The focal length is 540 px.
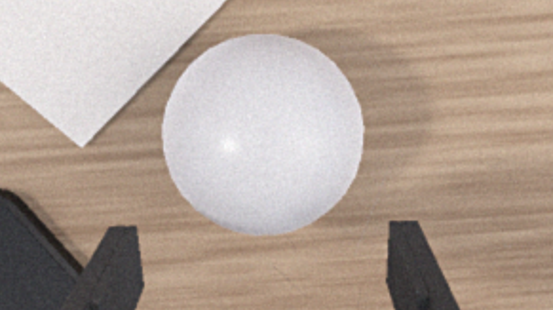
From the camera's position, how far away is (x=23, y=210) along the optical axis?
0.188m

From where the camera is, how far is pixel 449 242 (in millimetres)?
205

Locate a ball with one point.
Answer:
(263, 134)

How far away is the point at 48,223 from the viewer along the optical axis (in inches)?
7.72

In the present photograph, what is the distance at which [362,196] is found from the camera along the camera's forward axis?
196 mm

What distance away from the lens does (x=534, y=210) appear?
0.201 meters

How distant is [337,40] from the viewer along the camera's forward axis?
6.80 inches

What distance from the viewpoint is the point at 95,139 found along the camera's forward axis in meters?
0.184

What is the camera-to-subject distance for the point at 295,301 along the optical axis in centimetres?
21.3
